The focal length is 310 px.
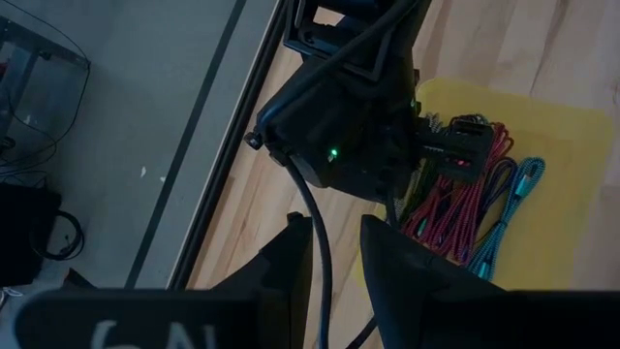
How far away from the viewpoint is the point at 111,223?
1.829m

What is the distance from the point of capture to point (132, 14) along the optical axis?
214.3cm

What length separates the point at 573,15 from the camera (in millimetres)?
380

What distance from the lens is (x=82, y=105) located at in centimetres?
216.6

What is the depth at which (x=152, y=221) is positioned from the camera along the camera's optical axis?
5.600 feet

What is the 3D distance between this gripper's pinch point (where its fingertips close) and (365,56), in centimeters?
12.4

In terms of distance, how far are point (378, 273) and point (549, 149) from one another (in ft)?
1.259

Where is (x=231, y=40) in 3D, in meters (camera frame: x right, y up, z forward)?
(-0.450, 0.762, 1.732)

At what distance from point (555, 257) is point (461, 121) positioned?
20.1 centimetres

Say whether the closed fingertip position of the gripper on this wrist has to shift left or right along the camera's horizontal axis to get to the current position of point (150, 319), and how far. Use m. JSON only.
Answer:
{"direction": "left", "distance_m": 0.028}

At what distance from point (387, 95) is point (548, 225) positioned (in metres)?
0.277

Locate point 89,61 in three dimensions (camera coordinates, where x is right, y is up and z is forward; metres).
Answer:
(-1.603, 0.836, 2.232)

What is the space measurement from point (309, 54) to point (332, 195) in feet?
0.889

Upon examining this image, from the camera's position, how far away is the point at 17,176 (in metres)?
2.292

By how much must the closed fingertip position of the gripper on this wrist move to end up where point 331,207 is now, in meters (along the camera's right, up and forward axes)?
(0.018, -0.025, 0.346)

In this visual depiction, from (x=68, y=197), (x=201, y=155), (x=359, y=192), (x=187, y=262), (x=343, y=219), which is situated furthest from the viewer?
(x=68, y=197)

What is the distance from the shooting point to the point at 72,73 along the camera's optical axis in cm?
228.0

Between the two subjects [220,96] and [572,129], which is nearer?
[572,129]

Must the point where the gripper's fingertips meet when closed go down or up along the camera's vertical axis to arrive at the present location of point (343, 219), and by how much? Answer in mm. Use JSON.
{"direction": "down", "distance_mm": 40}

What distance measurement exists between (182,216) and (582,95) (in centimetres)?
164.0

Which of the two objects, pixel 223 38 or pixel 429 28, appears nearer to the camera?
pixel 429 28

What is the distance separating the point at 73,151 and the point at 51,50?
0.680 metres

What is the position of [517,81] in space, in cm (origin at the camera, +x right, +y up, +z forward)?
(25.9, 12.0, 39.0)

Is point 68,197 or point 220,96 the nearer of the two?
point 220,96

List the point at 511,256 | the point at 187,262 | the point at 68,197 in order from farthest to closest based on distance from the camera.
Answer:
the point at 68,197 → the point at 187,262 → the point at 511,256

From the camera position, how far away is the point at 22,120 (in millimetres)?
2412

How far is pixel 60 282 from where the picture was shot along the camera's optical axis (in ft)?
6.267
